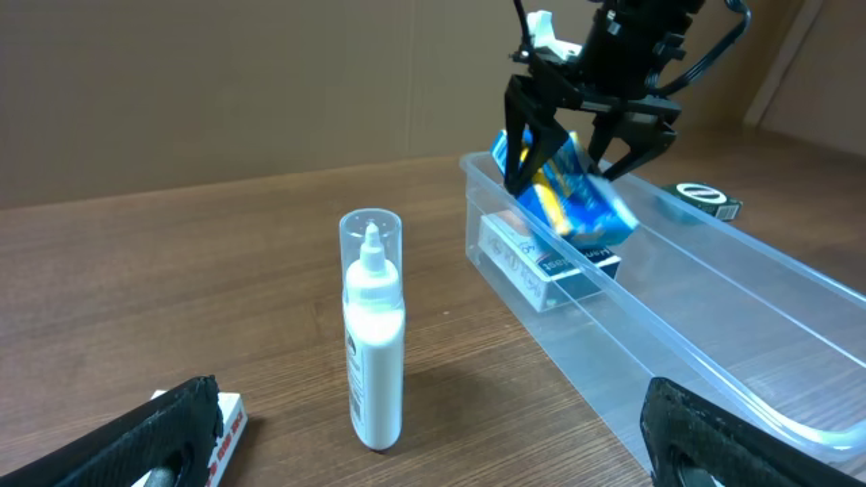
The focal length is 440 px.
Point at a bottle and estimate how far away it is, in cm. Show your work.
Pixel: (374, 310)
Opposite edges: (345, 331), (403, 329)
Size in the image = sqrt((403 - 345)^2 + (331 - 329)^2) = 58 px
True size: about 2.9 cm
Distance = focal length * true size / size in the image = 440 * 2.9 / 58 = 22.0 cm
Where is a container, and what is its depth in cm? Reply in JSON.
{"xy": [717, 317], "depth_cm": 33.2}
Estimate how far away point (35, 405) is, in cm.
27.3
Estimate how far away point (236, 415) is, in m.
0.250
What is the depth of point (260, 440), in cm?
26.0
